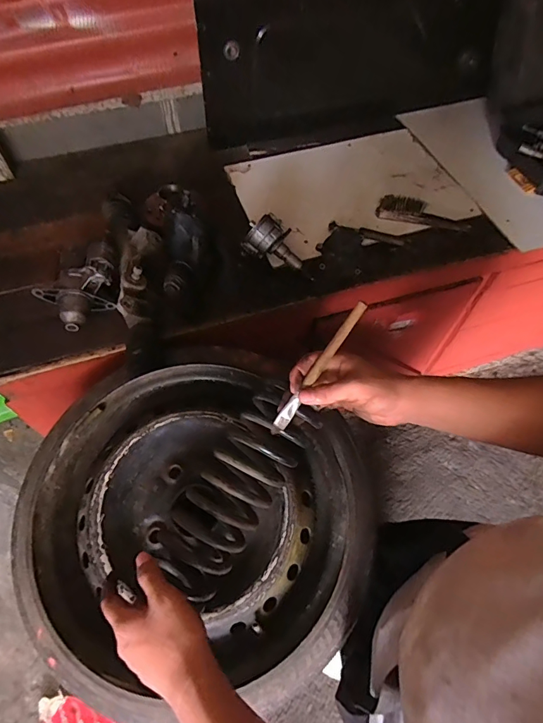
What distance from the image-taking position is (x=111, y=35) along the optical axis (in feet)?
2.830

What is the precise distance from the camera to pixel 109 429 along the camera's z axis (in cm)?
57.7

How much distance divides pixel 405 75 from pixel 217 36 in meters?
0.509

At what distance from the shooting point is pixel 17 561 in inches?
25.31

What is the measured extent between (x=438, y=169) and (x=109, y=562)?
110.5cm

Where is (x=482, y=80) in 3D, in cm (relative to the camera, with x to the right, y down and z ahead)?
(56.6, -75.5, 112.8)

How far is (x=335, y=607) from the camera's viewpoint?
611 millimetres

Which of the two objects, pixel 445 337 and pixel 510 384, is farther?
pixel 445 337

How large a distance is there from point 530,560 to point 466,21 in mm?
1323

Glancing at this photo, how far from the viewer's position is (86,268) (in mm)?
776

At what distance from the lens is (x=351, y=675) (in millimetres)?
895

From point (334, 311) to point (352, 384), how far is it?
512 mm

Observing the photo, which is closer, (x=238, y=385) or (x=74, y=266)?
(x=238, y=385)

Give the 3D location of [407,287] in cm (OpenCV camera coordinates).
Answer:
(30.0, -16.2, 92.4)

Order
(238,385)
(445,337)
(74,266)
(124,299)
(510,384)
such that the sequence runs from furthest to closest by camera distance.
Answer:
1. (445,337)
2. (74,266)
3. (124,299)
4. (238,385)
5. (510,384)

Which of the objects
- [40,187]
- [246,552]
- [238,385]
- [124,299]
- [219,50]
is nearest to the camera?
[246,552]

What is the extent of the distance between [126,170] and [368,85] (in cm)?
66.4

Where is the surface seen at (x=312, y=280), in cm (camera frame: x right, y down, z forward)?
(8.6, -16.9, 87.4)

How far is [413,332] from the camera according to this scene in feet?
3.667

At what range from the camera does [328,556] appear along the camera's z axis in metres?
0.514

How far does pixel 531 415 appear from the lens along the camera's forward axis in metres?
0.389

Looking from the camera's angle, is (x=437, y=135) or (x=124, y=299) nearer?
(x=124, y=299)

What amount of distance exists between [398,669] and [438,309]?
858mm
